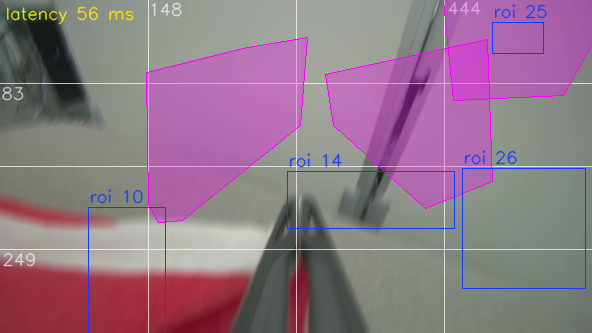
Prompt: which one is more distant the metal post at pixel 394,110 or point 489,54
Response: Between the metal post at pixel 394,110 and point 489,54, the one lying at greater depth is the metal post at pixel 394,110.

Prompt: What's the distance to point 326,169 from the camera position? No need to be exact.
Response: From the viewpoint of this photo, point 326,169 is 537 mm away.

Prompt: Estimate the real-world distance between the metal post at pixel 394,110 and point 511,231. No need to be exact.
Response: The direct distance between the metal post at pixel 394,110 and point 511,231 works out to 319 mm.

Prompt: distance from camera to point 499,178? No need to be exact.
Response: From where the picture was taken, point 499,178 is about 390 mm away.

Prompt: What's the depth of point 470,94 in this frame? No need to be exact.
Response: From where the picture was taken, point 470,94 is about 358 mm away.

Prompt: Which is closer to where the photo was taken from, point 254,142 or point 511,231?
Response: Between point 254,142 and point 511,231, the one that comes first in depth is point 511,231.

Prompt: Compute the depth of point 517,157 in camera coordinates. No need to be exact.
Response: From where the picture was taken, point 517,157 is about 361 mm away.

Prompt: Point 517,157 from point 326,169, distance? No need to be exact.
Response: The actual distance between point 517,157 and point 326,169 is close to 340 mm.

